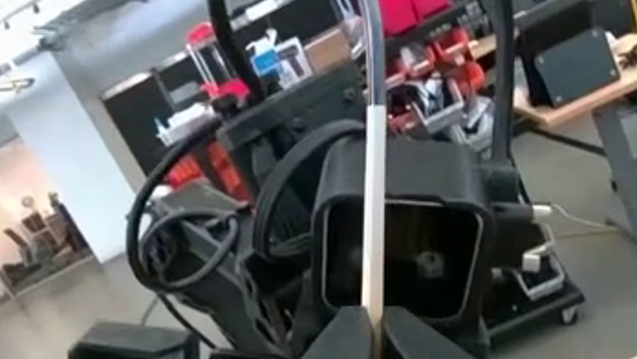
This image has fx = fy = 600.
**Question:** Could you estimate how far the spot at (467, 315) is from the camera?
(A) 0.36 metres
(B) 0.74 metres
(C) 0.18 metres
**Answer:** (C) 0.18 metres

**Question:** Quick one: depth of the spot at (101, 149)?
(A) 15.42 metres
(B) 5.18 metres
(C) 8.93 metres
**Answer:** (B) 5.18 metres

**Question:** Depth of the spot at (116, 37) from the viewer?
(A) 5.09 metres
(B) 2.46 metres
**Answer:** (A) 5.09 metres

